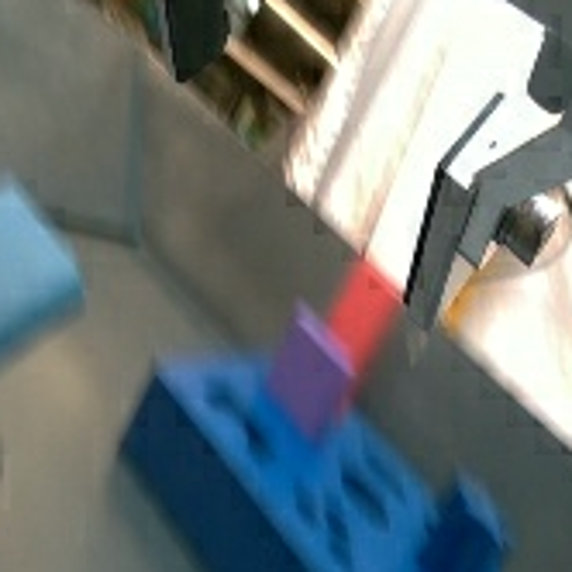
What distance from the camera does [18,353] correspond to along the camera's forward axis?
0.345 metres

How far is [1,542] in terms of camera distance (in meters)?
0.240

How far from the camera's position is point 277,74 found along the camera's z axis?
2.991 meters

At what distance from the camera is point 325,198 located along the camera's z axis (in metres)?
0.656

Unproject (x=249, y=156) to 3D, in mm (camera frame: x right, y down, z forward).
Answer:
(-43, -114, 627)

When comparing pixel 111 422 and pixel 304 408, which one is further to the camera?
pixel 304 408

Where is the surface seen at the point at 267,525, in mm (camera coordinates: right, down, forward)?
(-10, 97, 295)

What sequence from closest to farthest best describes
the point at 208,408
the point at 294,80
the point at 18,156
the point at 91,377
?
1. the point at 208,408
2. the point at 91,377
3. the point at 18,156
4. the point at 294,80

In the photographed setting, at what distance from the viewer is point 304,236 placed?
594 millimetres

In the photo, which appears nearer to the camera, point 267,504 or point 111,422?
point 267,504

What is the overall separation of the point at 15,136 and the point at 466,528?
45.1cm

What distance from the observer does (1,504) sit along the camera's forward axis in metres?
0.254

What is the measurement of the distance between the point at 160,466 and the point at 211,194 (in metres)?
0.349

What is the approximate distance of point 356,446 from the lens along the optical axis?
1.510 ft

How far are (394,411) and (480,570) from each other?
206 mm

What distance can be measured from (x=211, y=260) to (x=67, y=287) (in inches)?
16.76

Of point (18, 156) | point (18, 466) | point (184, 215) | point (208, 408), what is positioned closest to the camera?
point (18, 466)

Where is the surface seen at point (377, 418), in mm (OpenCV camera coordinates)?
(91, 99, 545)

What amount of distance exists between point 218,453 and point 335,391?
11.4cm

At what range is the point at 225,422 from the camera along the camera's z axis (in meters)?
0.338

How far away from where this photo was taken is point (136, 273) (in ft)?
1.879

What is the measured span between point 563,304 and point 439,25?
284 mm

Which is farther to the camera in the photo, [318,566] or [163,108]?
[163,108]
